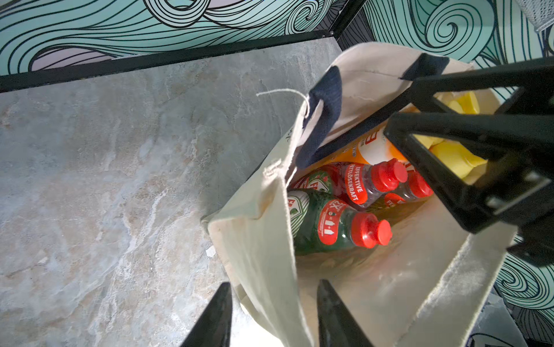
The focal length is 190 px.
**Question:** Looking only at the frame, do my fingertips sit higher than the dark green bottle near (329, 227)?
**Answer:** No

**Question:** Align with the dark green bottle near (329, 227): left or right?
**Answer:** Right

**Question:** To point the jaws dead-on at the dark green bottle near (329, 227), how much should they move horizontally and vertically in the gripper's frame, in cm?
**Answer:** 6.0 centimetres to the right, then 5.0 centimetres down

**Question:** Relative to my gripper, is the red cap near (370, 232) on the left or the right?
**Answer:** Right

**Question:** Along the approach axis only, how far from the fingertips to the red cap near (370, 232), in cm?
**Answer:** 7.9 centimetres

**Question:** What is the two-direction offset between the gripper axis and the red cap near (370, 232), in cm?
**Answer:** 9.2 centimetres to the right, then 3.8 centimetres down

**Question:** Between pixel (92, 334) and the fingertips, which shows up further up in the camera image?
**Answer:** The fingertips

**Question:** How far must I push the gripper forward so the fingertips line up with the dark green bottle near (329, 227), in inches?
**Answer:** 3.9 inches

